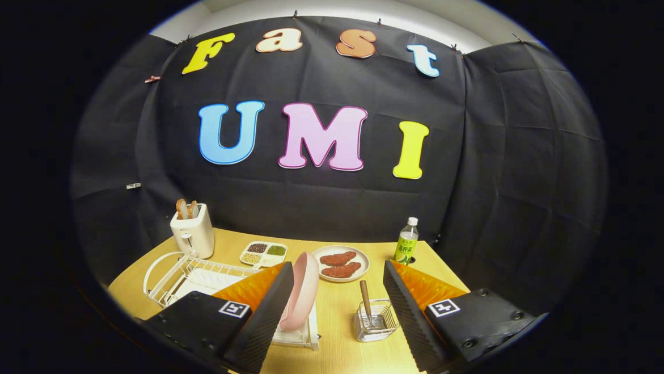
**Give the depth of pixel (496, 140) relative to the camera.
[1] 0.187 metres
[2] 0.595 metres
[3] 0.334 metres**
[2] 0.595 metres

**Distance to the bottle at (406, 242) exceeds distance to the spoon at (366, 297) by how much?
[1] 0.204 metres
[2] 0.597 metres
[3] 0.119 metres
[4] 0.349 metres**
[1] 0.204 metres

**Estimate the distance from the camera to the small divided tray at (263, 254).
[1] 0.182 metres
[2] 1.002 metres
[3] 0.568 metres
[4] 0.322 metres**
[3] 0.568 metres

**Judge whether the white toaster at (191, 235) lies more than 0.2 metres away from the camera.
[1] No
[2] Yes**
[2] Yes

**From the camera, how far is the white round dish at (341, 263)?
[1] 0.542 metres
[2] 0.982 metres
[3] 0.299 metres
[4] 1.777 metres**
[1] 0.542 metres

